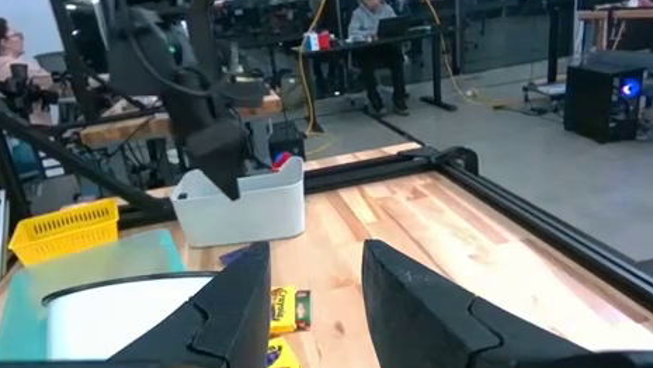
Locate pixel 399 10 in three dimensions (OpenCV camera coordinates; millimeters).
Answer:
(710, -1717, 4640)

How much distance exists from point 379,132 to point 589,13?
1746mm

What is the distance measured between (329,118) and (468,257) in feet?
14.051

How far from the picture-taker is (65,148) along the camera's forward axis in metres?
0.694

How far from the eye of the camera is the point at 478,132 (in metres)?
3.775

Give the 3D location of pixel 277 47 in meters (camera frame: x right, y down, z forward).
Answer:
(-0.500, -1.367, 4.562)

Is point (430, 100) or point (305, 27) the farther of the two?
point (430, 100)

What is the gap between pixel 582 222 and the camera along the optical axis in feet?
7.530

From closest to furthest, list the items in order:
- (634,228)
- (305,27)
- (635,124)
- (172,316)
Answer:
1. (172,316)
2. (634,228)
3. (635,124)
4. (305,27)

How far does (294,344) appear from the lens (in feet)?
1.465

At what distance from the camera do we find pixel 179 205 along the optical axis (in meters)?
0.633

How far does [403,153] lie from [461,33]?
4471 mm

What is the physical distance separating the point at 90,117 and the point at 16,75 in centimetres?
31.4

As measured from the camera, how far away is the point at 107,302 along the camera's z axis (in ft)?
0.645

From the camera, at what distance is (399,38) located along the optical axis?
420.0 cm

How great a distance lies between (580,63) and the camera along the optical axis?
342.7 centimetres

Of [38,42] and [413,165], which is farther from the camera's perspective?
[38,42]

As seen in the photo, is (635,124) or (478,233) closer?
(478,233)

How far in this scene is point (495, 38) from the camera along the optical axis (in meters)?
4.974

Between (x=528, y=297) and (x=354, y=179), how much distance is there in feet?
1.300

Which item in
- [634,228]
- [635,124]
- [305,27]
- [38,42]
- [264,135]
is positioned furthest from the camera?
[305,27]

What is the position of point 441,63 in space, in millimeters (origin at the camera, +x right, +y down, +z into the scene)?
(1196, -1263, 4972)

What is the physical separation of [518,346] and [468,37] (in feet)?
17.474
